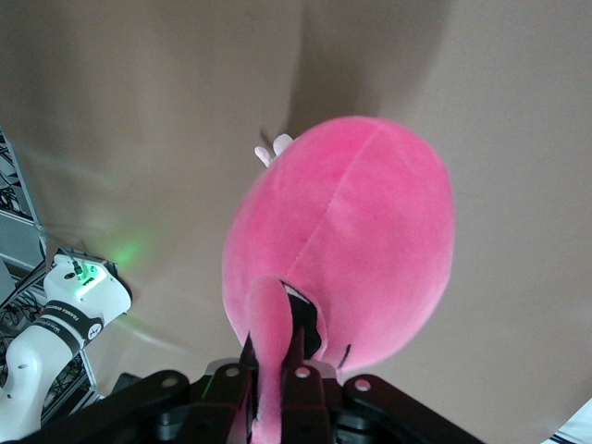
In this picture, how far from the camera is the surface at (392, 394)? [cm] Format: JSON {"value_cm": 10.7}
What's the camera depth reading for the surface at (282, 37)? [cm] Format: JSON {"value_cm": 44.8}
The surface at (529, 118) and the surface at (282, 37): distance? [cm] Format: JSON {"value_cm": 31.2}
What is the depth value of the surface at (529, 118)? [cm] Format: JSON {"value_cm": 41.4}
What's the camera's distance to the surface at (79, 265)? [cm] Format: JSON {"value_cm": 83.4}
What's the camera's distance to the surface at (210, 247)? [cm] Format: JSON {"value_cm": 70.1}
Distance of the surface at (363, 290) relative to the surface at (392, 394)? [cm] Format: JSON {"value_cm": 8.9}
